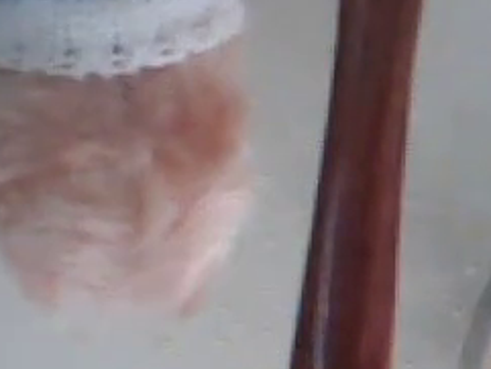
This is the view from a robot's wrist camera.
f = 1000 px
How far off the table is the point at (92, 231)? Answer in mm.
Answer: 98 mm
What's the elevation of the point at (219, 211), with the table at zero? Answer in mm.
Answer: 89 mm
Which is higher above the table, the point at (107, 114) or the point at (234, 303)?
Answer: the point at (107, 114)
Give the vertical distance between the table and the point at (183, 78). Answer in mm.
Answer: 89 mm
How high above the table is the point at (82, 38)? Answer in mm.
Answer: 95 mm
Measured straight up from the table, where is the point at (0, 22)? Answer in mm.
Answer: 93 mm
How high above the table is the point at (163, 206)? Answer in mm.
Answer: 95 mm
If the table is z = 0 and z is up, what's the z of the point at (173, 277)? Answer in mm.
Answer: 92 mm
